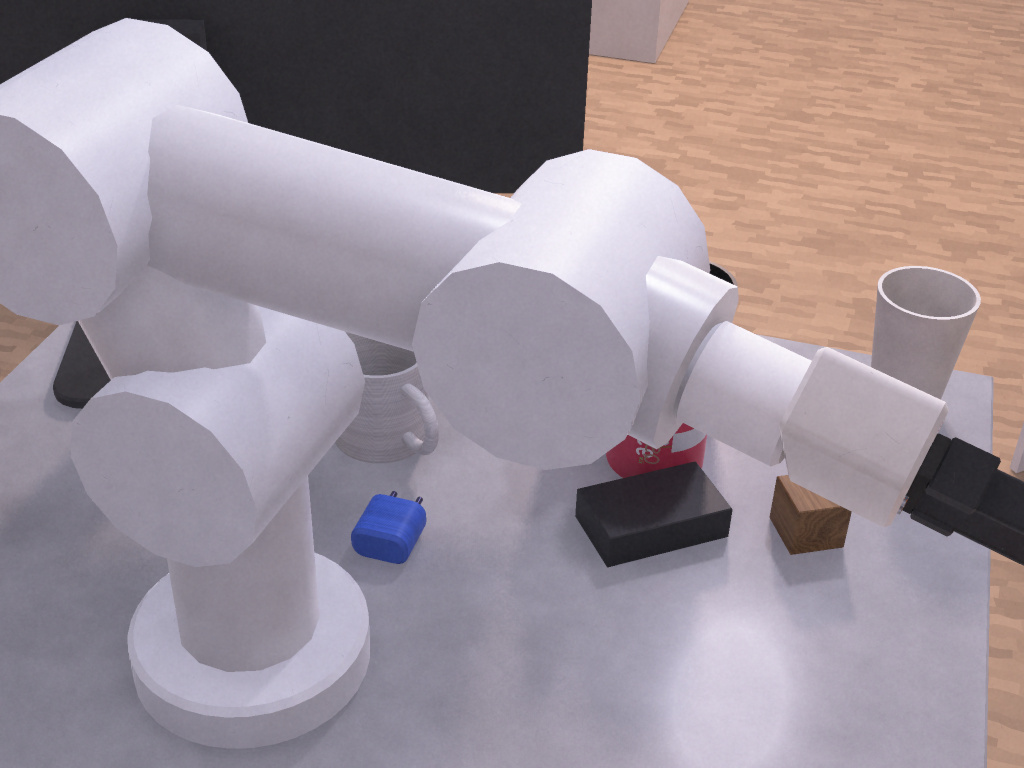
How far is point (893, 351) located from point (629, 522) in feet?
0.853

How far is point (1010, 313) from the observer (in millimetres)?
2351

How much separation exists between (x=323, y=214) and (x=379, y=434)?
0.382m

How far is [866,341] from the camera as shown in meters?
2.269

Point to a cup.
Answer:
[917, 336]

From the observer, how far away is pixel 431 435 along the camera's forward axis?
0.958m

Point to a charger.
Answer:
(389, 528)

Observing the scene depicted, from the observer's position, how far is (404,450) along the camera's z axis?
3.289ft

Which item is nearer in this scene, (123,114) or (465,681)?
(123,114)

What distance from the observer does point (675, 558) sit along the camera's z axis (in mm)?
928

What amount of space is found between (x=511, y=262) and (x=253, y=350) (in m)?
0.177

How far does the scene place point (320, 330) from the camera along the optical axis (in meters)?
0.734

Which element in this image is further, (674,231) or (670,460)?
(670,460)

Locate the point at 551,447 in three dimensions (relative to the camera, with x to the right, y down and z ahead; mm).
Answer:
(18, 29, 631)

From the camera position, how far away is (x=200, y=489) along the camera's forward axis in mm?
681

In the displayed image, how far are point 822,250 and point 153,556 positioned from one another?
1824mm

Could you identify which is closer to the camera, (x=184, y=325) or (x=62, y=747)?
(x=184, y=325)

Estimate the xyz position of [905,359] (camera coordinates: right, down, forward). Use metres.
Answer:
(0.294, -0.018, 1.018)

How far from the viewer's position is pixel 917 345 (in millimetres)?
1006
